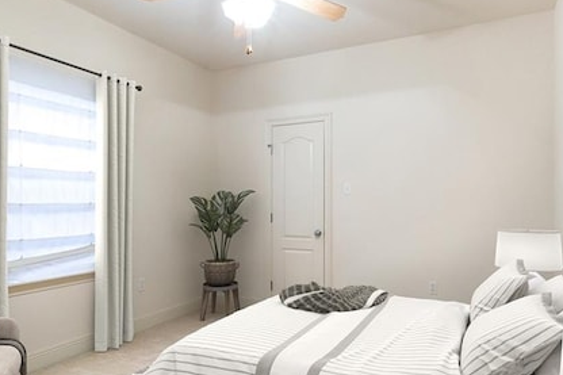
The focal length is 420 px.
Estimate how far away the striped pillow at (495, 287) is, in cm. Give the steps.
Edges: (470, 304), (528, 275)
Physical size ≈ 32.6 cm
Size in pixels = √((528 - 470)² + (304 - 275)²) = 65 px
Depth = focal length × physical size / size in pixels = 420 × 32.6 / 65 = 210.6 cm
